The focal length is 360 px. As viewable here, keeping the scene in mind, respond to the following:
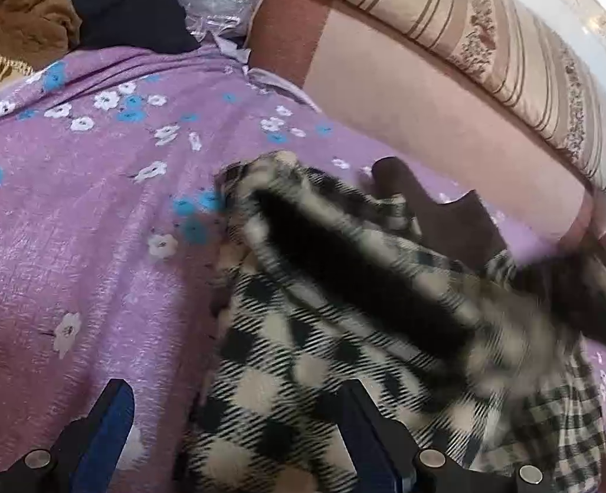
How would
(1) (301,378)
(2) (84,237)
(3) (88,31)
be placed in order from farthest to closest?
(3) (88,31)
(2) (84,237)
(1) (301,378)

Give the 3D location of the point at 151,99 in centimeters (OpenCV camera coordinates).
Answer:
(-14.8, -15.6, 33.1)

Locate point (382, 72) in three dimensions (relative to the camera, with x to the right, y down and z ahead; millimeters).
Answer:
(133, -271, 519)

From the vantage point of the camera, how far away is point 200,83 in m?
0.403

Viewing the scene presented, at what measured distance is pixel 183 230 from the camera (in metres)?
0.239

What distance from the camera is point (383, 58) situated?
50.9 cm

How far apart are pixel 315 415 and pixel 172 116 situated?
1.022 feet

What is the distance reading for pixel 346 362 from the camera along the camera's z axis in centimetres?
15.8

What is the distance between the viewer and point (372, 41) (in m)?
0.498

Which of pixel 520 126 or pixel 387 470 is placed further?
pixel 520 126

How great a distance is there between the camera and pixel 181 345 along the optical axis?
18.1cm

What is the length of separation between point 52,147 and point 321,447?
27.9cm

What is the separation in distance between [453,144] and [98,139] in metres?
0.535

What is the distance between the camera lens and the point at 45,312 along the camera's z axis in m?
0.152

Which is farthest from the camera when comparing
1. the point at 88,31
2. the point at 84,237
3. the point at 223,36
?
the point at 223,36

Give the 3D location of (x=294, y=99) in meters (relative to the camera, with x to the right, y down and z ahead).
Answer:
(-0.005, -0.228, 0.536)

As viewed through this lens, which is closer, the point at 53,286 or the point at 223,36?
the point at 53,286

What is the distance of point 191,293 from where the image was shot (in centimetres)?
20.7

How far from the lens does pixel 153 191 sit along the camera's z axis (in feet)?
0.819

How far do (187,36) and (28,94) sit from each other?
0.802 feet

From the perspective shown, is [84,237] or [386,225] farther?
[386,225]

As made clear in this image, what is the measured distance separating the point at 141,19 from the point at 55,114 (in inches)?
8.18

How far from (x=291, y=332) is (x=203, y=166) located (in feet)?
0.640
